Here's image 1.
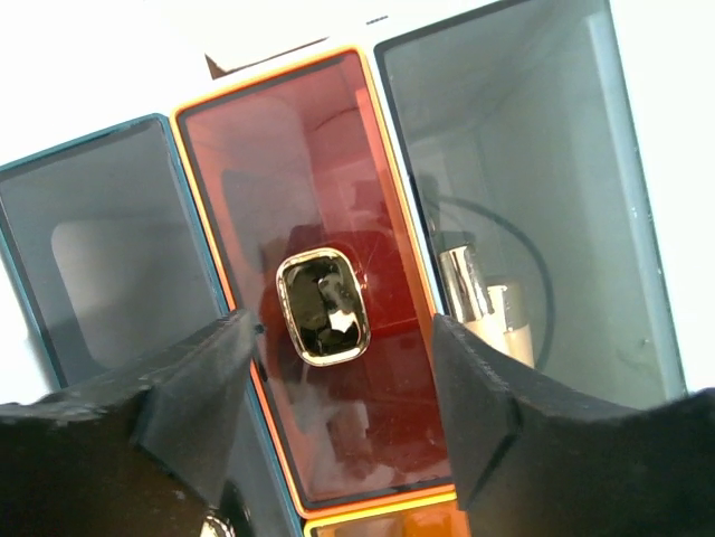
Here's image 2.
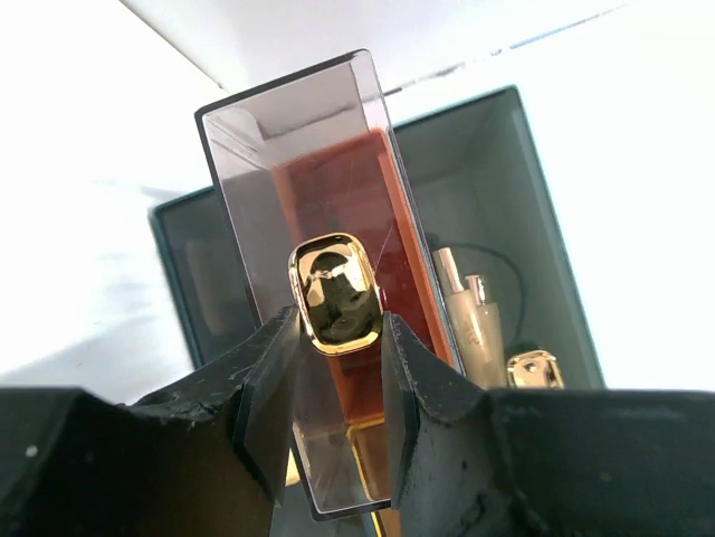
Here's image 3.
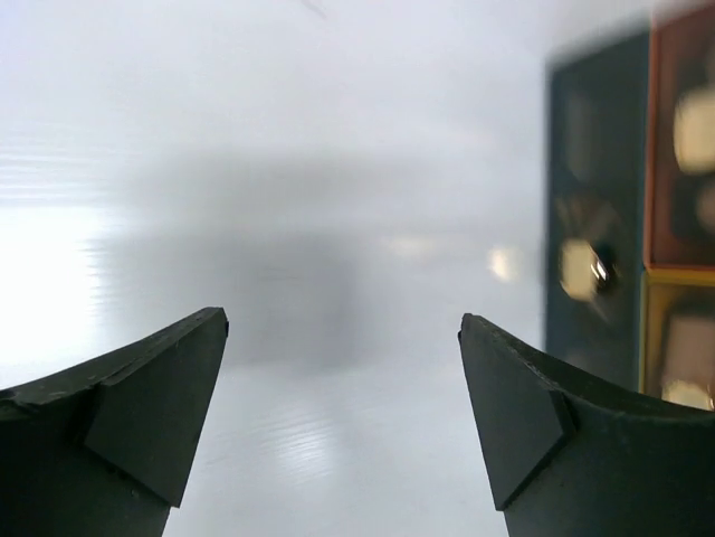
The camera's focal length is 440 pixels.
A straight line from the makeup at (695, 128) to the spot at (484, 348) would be 250 mm long.
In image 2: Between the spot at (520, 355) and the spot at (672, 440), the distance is 235 mm.
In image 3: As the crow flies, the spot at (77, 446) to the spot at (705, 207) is 333 mm.
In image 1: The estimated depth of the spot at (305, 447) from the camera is 164 mm.
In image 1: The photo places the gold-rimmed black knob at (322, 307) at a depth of 155 mm.
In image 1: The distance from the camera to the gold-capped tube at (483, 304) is 162 mm.
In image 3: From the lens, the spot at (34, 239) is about 221 mm away.
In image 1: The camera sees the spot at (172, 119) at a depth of 149 mm.
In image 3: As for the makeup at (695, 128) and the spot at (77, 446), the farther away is the makeup at (695, 128).
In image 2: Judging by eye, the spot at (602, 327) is 591 mm from the camera.
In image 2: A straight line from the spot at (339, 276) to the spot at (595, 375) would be 188 mm long.
